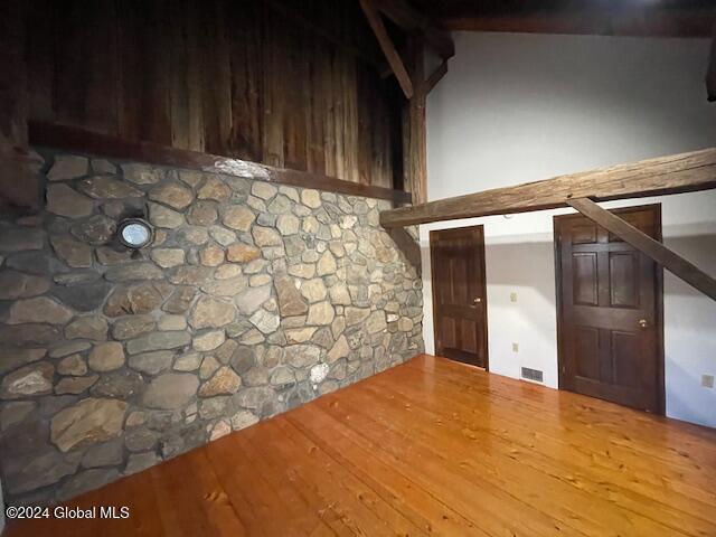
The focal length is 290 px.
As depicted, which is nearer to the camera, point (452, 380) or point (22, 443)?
point (22, 443)

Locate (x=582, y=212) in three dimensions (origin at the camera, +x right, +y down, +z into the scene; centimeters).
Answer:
(153, -39, 196)

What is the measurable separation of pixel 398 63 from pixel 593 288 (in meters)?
2.94

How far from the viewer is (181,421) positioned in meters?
2.05

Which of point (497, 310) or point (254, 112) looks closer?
point (254, 112)

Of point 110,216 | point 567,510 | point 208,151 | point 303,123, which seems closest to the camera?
point 567,510

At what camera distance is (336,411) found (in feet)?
8.41

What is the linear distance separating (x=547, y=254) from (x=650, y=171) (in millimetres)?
1225

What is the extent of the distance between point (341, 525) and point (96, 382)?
5.45ft

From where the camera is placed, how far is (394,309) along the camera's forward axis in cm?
353

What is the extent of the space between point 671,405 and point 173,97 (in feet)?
14.8

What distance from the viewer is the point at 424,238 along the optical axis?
3848mm

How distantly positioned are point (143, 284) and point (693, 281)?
11.0 ft

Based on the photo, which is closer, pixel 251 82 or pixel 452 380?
pixel 251 82

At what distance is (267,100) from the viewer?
254 cm

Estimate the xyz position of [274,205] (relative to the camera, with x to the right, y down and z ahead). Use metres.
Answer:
(-0.73, -0.55, 2.50)

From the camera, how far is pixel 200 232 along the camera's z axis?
2.12 meters

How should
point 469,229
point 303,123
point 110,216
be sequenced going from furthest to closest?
point 469,229, point 303,123, point 110,216

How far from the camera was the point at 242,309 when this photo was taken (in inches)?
91.3

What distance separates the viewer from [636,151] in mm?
2369

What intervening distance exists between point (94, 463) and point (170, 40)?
2.86m

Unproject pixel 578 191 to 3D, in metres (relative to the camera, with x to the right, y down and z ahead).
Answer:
(1.50, -0.52, 1.95)

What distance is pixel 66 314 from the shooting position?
5.48 feet
